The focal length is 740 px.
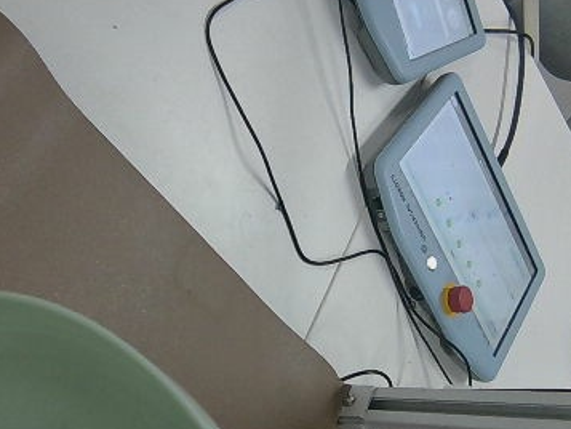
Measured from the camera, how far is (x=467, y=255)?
822 mm

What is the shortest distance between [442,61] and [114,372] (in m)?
0.708

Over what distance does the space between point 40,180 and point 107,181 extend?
4.0cm

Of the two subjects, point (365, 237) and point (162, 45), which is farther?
point (365, 237)

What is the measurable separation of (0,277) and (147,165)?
213 mm

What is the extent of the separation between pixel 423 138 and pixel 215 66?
26.4cm

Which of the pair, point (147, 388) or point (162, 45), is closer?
point (147, 388)

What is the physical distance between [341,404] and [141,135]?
0.803 feet

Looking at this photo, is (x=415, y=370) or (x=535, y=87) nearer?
(x=415, y=370)

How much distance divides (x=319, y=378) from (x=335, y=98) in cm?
31.8

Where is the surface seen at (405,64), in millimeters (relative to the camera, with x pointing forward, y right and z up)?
(772, 122, 152)

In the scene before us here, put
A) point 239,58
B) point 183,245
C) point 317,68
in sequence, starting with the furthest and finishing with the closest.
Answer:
1. point 317,68
2. point 239,58
3. point 183,245

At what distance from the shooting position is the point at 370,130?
76.6 cm

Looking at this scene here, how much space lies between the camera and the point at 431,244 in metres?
0.771

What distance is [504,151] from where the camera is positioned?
958 mm

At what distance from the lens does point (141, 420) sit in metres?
0.184

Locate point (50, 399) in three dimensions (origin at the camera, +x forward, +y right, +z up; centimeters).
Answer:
(19.7, -6.3, -5.0)

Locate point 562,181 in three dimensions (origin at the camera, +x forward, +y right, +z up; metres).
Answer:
(1.100, 0.405, 0.047)

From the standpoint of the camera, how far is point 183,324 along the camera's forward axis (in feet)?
1.410

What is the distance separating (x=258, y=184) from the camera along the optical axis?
0.638 m

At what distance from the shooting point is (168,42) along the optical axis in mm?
586

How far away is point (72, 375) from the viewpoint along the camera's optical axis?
0.632 feet

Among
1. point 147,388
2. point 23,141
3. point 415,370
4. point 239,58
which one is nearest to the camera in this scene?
point 147,388
